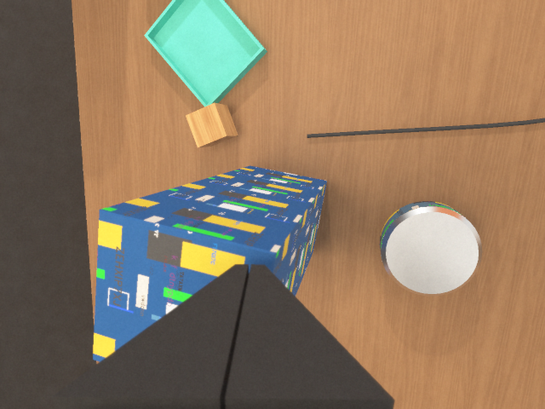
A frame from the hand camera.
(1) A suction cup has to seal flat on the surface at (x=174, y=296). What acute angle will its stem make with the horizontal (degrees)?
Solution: 90°
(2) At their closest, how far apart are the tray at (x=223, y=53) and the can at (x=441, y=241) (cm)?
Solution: 20 centimeters
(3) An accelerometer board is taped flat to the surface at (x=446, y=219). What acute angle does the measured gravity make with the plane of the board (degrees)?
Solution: 89°
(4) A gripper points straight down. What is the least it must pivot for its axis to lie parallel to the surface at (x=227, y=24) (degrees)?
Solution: 90°
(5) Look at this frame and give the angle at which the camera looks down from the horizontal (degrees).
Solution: 72°
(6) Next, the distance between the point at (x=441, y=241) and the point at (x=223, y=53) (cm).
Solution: 28 centimeters
